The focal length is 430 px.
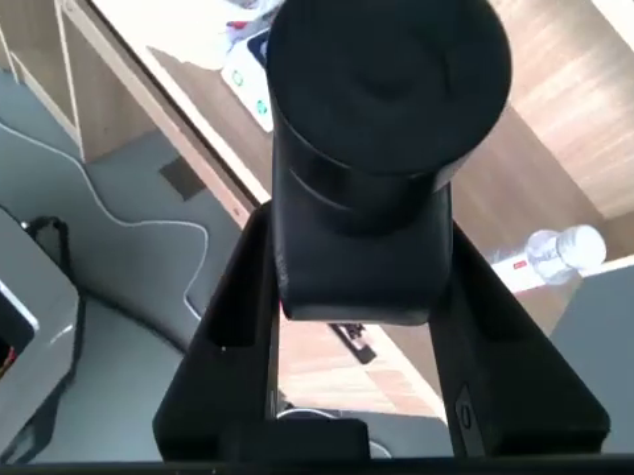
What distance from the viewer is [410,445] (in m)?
1.162

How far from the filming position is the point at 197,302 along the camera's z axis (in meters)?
1.013

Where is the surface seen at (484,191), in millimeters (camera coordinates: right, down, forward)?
(235, -65, 606)

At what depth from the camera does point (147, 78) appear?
0.526m

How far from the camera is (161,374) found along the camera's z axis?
102.0cm

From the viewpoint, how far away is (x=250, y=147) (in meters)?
0.480

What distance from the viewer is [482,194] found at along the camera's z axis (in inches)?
23.77

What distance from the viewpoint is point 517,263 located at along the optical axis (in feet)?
1.492

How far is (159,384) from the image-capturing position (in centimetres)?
101.4

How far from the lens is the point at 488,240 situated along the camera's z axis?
1.926 ft
